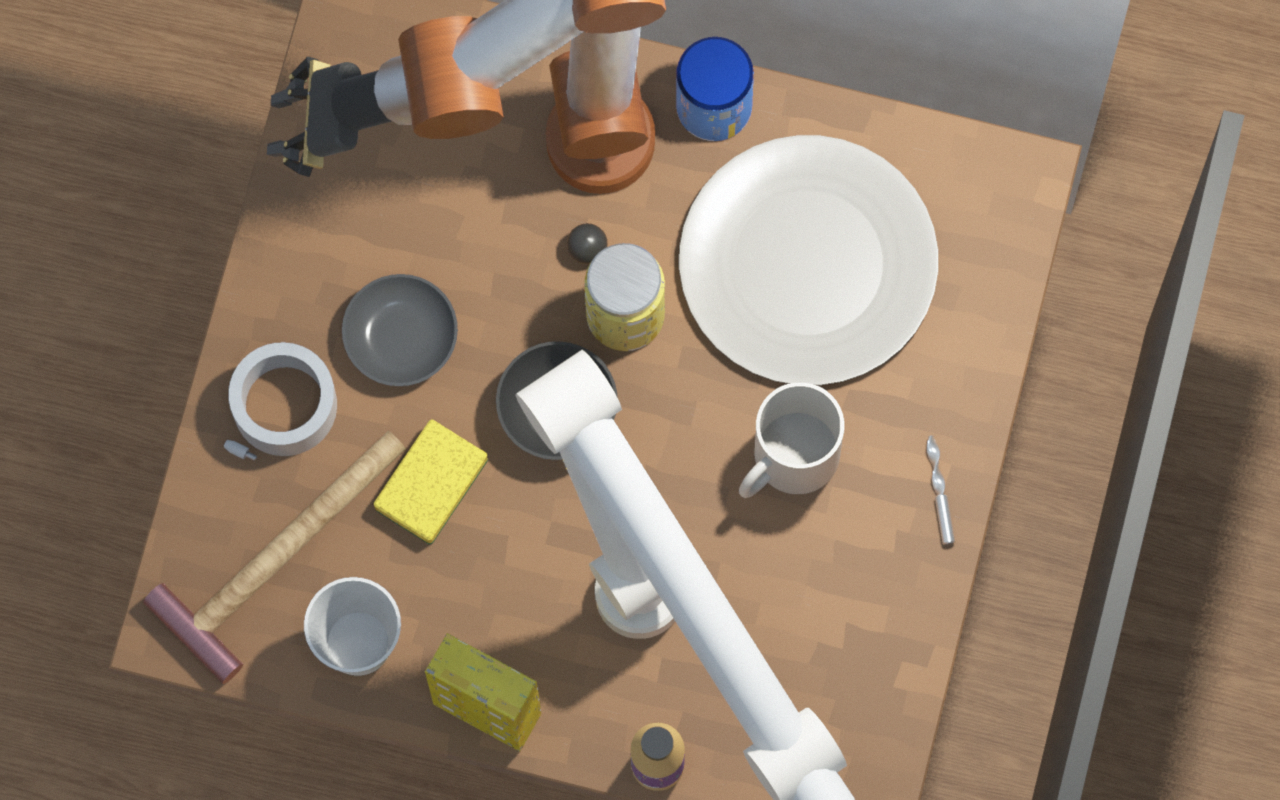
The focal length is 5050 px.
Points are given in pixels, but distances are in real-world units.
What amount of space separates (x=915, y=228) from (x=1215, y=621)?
0.778 metres

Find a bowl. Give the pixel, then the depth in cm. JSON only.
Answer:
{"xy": [399, 329], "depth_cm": 487.8}

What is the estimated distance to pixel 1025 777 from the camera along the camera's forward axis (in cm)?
541.2

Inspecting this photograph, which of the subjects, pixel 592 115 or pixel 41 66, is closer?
pixel 592 115

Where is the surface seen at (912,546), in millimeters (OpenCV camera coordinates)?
(260, 140, 4828)

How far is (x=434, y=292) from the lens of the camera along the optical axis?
4.870 m

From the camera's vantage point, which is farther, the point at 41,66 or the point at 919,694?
the point at 41,66

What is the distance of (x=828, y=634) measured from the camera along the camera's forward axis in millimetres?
4808

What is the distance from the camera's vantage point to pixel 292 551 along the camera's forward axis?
15.783 ft

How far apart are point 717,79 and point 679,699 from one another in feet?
1.942

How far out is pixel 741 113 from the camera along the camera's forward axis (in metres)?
4.867

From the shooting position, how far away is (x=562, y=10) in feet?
14.505

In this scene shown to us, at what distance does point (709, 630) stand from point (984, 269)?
59.9cm

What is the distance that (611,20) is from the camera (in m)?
4.421

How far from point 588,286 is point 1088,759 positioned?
0.649 metres

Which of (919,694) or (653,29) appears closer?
(919,694)

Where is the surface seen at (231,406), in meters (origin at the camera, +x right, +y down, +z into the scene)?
(-0.389, 0.006, 4.816)

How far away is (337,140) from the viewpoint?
15.089 feet
